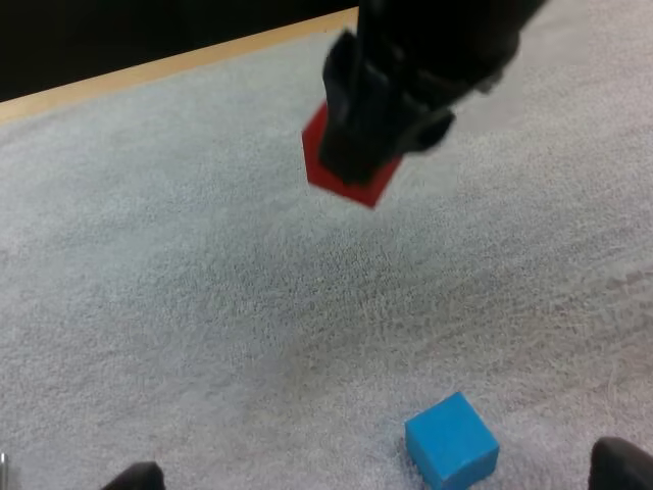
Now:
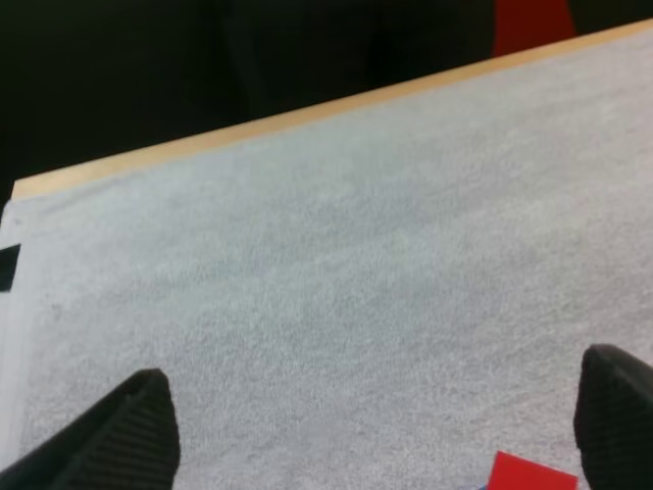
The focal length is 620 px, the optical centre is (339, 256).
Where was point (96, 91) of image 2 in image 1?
out of view
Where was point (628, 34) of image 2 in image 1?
out of view
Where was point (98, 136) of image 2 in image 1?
out of view
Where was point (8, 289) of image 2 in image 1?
out of view
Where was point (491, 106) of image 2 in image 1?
out of view
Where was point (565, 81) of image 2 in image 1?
out of view
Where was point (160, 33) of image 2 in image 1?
out of view
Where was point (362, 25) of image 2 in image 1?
out of view
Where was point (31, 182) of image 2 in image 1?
out of view
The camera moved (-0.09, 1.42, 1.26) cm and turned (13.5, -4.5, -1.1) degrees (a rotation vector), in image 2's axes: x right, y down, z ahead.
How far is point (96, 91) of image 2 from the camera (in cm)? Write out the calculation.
In image 1: out of view, so can't triangulate
Depth by eye ≈ 77.3 cm
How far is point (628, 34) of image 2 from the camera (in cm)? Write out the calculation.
In image 1: out of view, so can't triangulate
Depth by eye ≈ 77.4 cm
